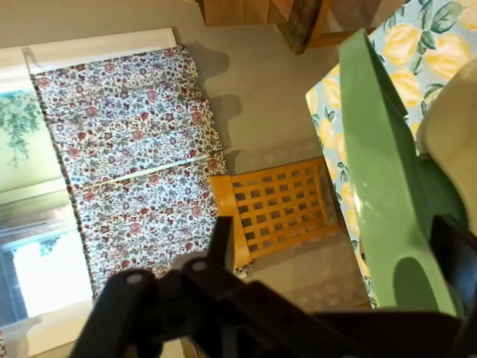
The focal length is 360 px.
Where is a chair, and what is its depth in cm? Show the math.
Pixel: (229, 198)
Edges: (266, 169), (288, 247)
Span in pixels = √((288 - 266)² + (247 - 169)²) = 81 px
Real span ≈ 37.4 cm
Distance from the camera = focal length · real span / span in pixels = 360 · 37.4 / 81 = 166.2 cm
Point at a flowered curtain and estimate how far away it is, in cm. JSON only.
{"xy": [137, 169], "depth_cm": 165.3}
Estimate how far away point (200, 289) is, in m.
0.10
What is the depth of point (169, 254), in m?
1.63
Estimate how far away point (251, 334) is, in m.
0.09
